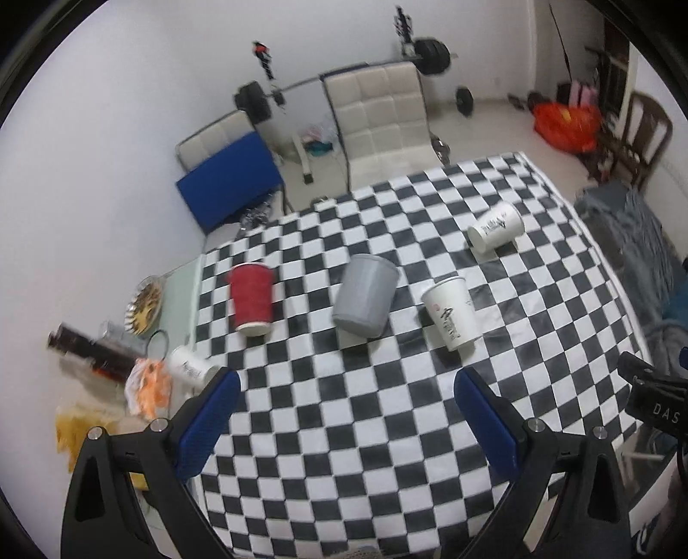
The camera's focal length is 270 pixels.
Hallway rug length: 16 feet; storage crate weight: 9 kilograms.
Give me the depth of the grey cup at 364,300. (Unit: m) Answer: 0.357 meters.
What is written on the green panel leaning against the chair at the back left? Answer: The panel is blue, and no writing is visible.
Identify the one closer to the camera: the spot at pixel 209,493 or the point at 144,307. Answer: The spot at pixel 209,493.
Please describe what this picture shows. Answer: A wide-angle view shows a gripper above a table with a black-and-white checkered covering, on which several cups and a gray cylindrical container rest, with chairs and a barbell in the background.
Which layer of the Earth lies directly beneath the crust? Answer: The mantle
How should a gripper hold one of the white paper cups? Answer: Gently around its sides, without crushing it.
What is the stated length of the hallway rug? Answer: 16 feet
